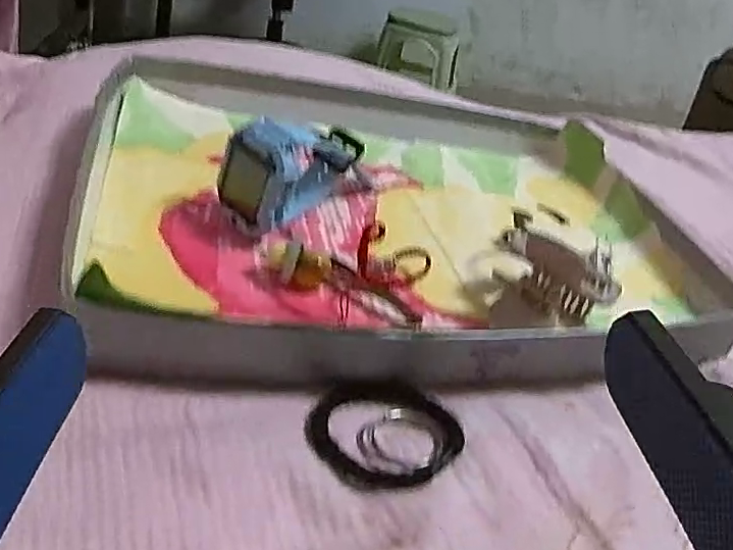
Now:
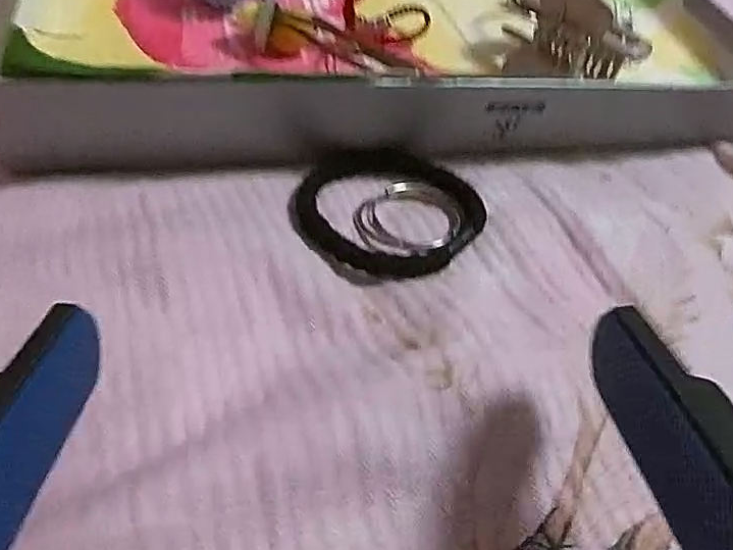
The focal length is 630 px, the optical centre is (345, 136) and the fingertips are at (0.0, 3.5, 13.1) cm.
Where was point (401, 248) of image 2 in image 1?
[393, 466]
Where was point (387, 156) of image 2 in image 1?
[387, 387]
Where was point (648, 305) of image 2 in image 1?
[592, 513]
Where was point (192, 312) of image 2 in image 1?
[228, 506]
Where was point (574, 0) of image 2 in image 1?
[553, 256]
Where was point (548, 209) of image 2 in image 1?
[517, 436]
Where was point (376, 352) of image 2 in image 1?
[369, 546]
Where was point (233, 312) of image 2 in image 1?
[260, 509]
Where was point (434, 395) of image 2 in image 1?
out of view
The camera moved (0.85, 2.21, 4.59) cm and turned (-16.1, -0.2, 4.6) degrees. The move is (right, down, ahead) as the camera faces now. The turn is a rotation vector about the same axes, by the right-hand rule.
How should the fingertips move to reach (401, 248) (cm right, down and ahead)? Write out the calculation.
In image 1: (393, 466)
Lens distortion: too large to triangulate
Depth: about 16.8 cm
Right of the camera = (x - centre x) * depth / focal length = (401 - 345) * 16.8 / 630 = 1.5 cm
Down from the camera = (y - centre y) * depth / focal length = (248 - 136) * 16.8 / 630 = 3.0 cm
From the fingertips = (right, down, depth) - fingertips = (1.5, 3.0, 16.8) - (0.0, 3.5, 13.1) = (1.5, -0.5, 3.7) cm
Between the fingers? no
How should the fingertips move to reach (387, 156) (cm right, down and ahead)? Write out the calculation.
In image 1: (387, 387)
Lens distortion: too large to triangulate
Depth: about 19.8 cm
Right of the camera = (x - centre x) * depth / focal length = (387 - 345) * 19.8 / 630 = 1.3 cm
Down from the camera = (y - centre y) * depth / focal length = (156 - 136) * 19.8 / 630 = 0.6 cm
From the fingertips = (right, down, depth) - fingertips = (1.3, 0.6, 19.8) - (0.0, 3.5, 13.1) = (1.3, -2.9, 6.7) cm
Between the fingers? no
